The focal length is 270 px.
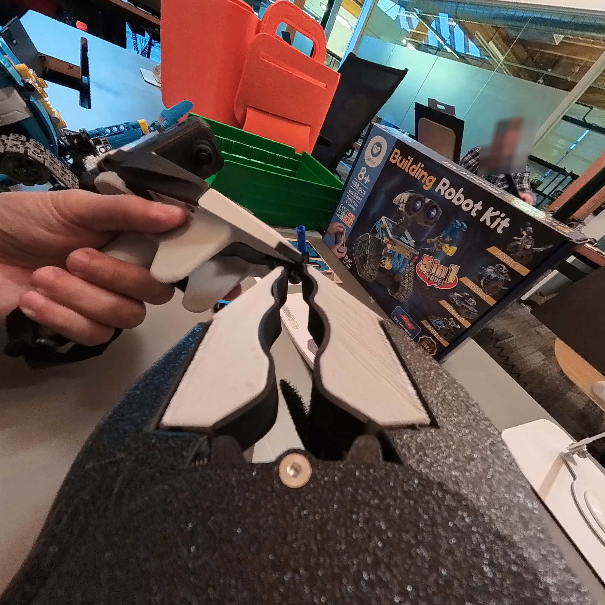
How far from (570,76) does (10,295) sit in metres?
4.660

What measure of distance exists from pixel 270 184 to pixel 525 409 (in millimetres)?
538

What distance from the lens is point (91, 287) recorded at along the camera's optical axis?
0.155 m

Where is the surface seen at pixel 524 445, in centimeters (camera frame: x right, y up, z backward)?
(28.4, -18.3, -36.0)

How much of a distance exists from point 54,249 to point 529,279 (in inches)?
16.34

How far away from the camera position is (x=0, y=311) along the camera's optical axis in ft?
0.499

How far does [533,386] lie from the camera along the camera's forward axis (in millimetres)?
1936

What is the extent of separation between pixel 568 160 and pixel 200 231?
5745 mm

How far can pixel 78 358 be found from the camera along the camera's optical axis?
6.73 inches

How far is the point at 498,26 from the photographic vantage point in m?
3.278

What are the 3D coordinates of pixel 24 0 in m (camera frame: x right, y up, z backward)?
(-1.897, 2.064, -1.782)

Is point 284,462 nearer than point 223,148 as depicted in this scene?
Yes

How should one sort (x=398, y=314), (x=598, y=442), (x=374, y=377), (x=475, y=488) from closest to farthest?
(x=475, y=488) < (x=374, y=377) < (x=398, y=314) < (x=598, y=442)

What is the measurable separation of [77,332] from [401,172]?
1.397ft

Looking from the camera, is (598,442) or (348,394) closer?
(348,394)

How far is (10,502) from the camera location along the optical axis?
151mm

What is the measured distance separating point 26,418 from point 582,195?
1619mm

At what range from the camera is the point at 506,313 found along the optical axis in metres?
2.773

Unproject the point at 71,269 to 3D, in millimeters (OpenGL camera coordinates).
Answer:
(-130, 19, -151)

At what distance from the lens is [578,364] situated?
290 mm

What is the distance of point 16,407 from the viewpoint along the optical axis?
18.1 centimetres

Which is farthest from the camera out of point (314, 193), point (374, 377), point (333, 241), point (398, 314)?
point (333, 241)

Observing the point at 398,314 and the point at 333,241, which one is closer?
the point at 398,314
